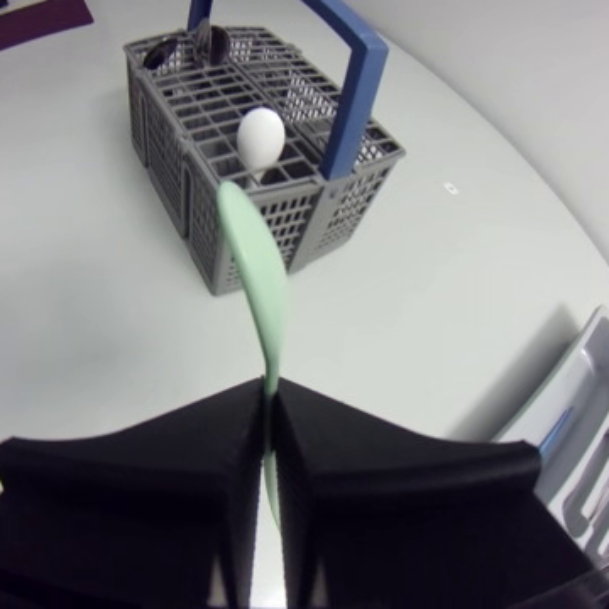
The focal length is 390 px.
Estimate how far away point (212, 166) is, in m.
0.213
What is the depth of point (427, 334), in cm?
32.8
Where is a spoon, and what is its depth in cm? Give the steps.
Location: (261, 132)
Edge pixels: (237, 146), (283, 146)
Size in pixels = 283 − 237 = 46 px
Actual size ≈ 2.6 cm
Depth = focal length × actual size / size in pixels = 390 × 2.6 / 46 = 22.0 cm
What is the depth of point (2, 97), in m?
0.387
